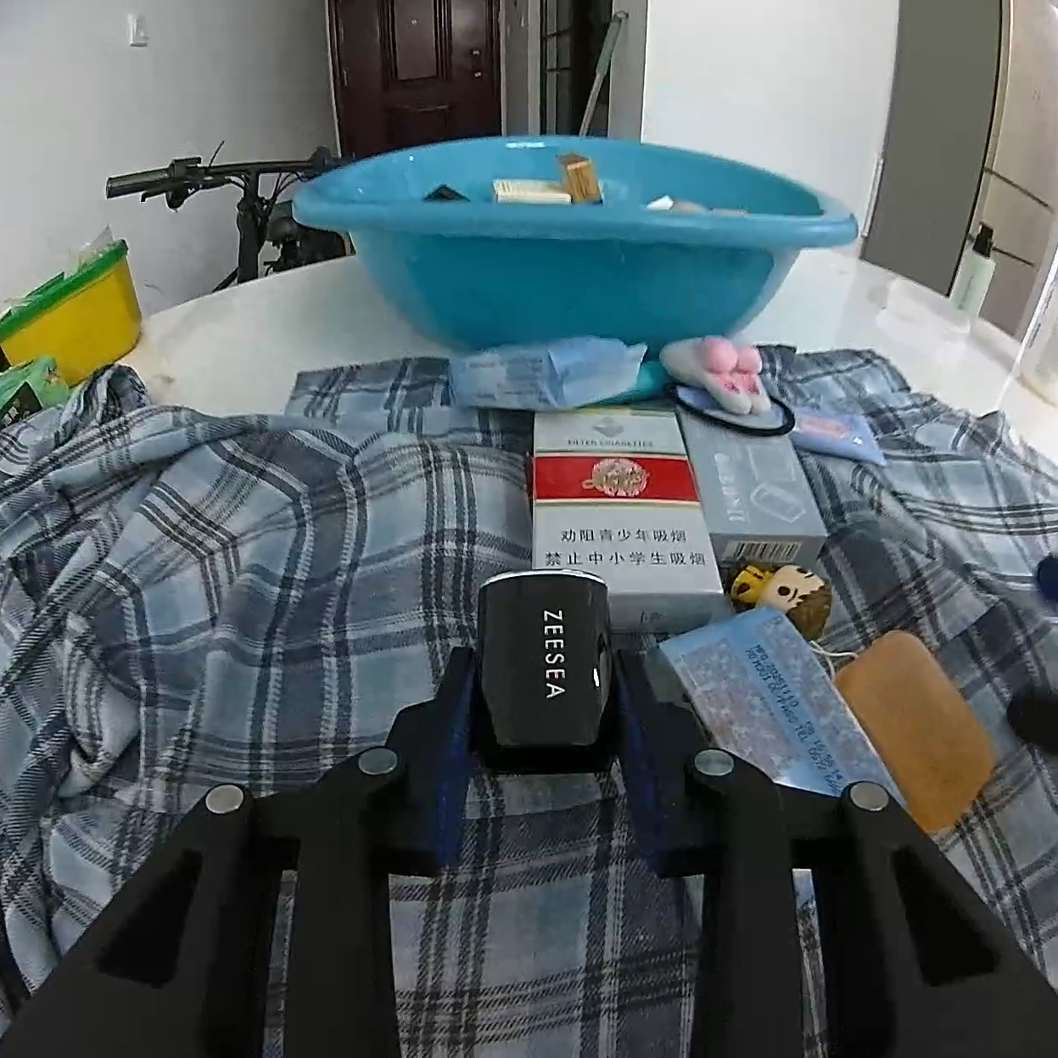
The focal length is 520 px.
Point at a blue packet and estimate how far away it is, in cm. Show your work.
Location: (571, 370)
Opposite edges: (545, 343), (553, 408)
Apparent size = sqrt((553 - 545)**2 + (408 - 343)**2) = 65 px
Actual size ~ 2.3 cm
Depth = focal length * actual size / apparent size = 520 * 2.3 / 65 = 18.4 cm
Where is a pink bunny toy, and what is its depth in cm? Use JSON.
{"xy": [717, 366], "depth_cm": 20.1}
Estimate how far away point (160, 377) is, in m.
0.284
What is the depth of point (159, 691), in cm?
12.6
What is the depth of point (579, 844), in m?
0.116
